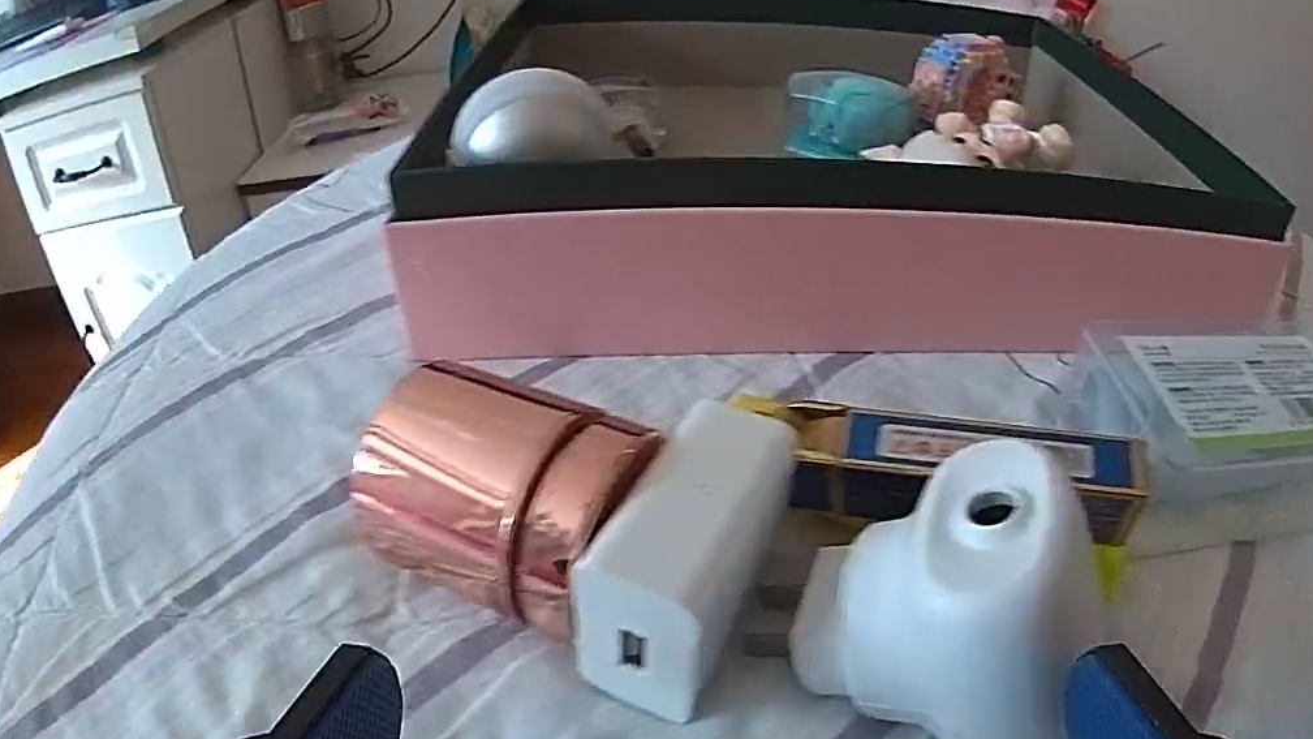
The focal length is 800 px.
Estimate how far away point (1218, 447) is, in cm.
16.5
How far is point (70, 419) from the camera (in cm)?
19.7
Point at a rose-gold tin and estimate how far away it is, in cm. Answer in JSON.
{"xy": [487, 482], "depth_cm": 13.9}
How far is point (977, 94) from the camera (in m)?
0.34
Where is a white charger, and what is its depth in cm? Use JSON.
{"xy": [662, 576], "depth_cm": 12.6}
